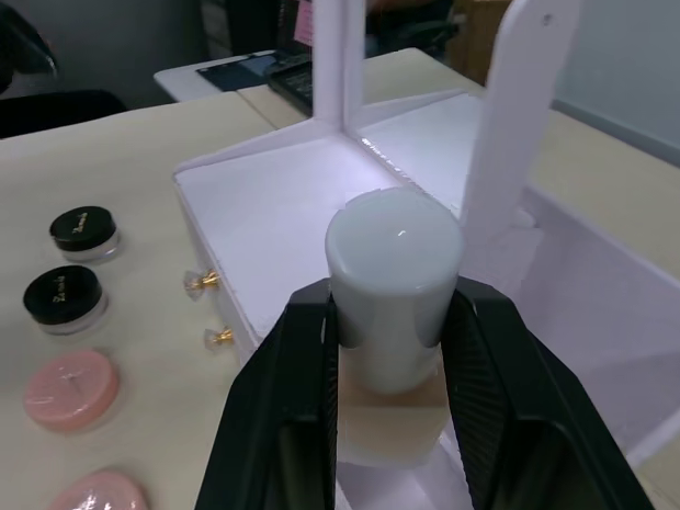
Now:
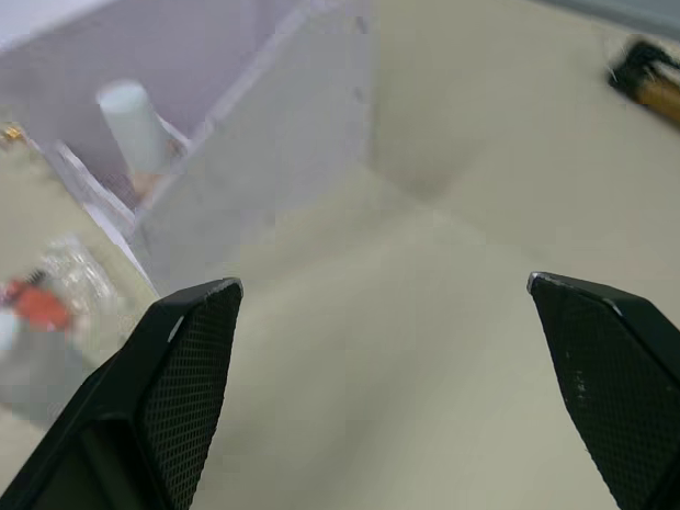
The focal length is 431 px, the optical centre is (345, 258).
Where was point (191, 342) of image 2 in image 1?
on the gripper
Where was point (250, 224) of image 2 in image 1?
out of view
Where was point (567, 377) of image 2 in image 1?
on the gripper
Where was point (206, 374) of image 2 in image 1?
on the gripper
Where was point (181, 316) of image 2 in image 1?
on the gripper
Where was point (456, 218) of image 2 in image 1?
out of view
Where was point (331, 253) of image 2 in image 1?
out of view
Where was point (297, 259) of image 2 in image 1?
out of view
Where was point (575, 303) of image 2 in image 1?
on the gripper
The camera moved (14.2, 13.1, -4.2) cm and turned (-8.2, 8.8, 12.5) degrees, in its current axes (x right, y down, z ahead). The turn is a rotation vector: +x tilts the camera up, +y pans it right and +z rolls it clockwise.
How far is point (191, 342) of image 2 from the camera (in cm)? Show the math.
In image 1: it moves with the camera, so can't triangulate
Estimated depth: about 7.1 cm
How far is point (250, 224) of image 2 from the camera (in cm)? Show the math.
In image 1: out of view, so can't triangulate
Estimated depth: about 29.3 cm
